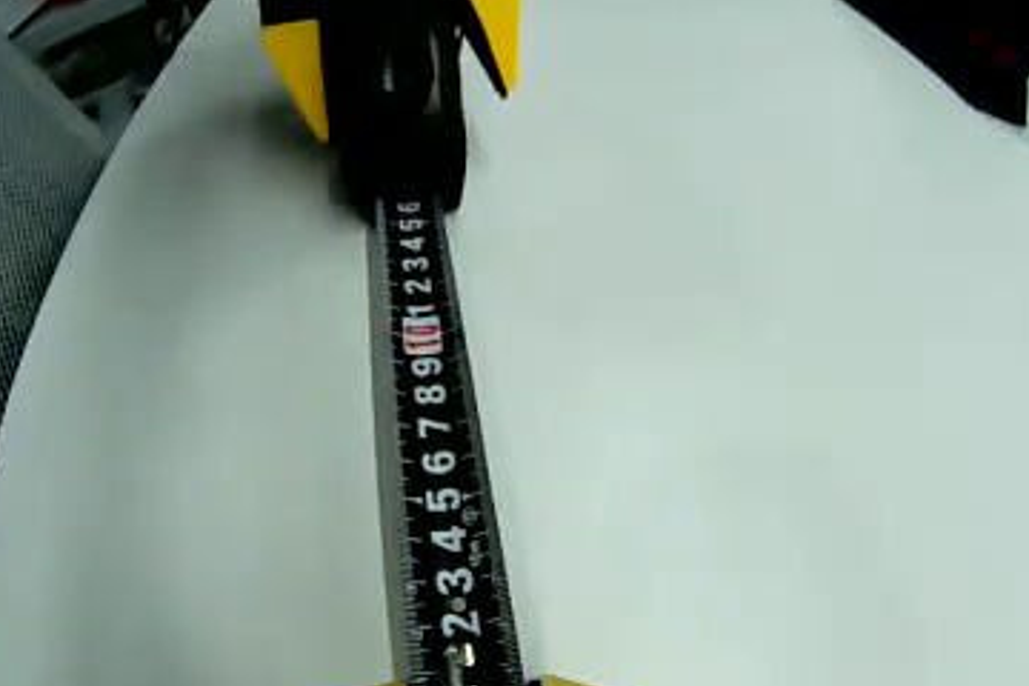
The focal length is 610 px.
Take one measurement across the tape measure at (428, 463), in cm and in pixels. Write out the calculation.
Physical size ≈ 2.4 cm
Endpoints: (387, 470), (483, 455)
Apparent size = √((483 − 387)² + (470 − 455)²) = 97 px
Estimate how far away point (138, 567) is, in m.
0.141
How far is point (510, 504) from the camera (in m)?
0.149
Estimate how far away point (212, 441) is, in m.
0.163
